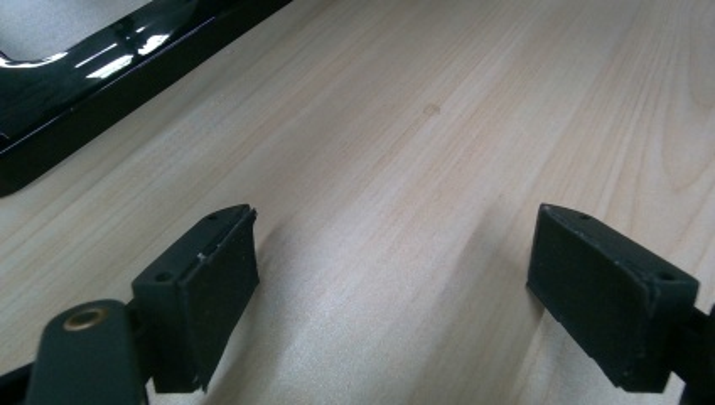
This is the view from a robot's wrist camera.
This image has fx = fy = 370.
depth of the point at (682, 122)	131 millimetres
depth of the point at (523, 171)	121 millimetres
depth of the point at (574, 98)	137 millimetres
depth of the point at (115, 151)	124 millimetres
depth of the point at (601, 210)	113 millimetres
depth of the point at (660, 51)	150 millimetres
